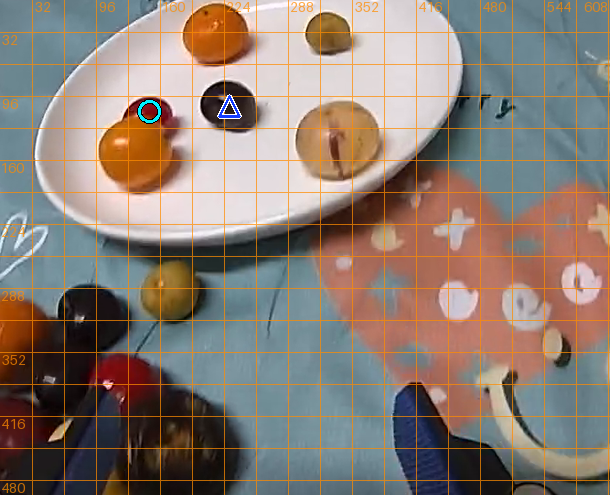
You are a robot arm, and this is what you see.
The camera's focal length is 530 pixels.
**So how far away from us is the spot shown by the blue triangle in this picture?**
I'd say 28.8cm.

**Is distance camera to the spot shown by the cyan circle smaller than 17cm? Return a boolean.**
False

